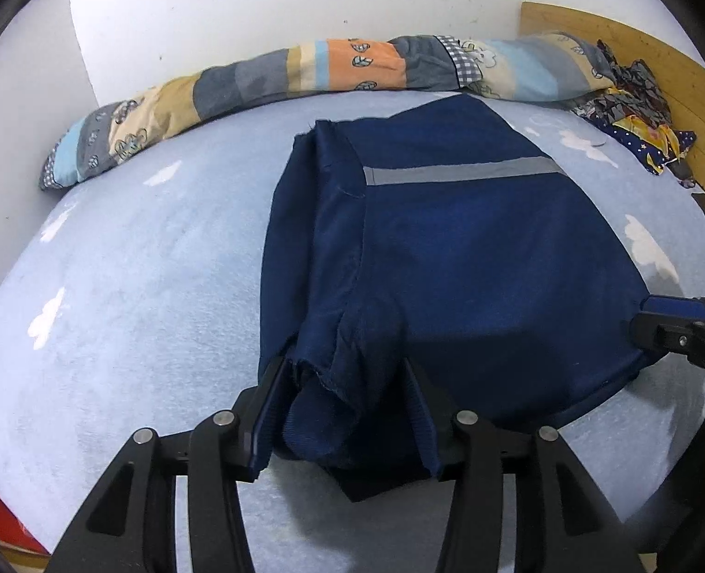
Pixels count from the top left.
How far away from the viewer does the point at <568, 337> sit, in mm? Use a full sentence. From the lens, the point at <568, 337> is about 111 millimetres away.
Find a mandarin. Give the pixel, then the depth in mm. I can't see the mandarin here.
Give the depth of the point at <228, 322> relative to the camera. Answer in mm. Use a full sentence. The point at <228, 322> has a depth from the camera of 173 millimetres.
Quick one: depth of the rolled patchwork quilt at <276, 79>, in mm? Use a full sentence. The camera sees the rolled patchwork quilt at <276, 79> at a depth of 467 millimetres.
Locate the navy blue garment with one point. <452, 245>
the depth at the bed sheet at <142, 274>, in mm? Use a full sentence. In this image, the depth of the bed sheet at <142, 274> is roughly 213 millimetres.
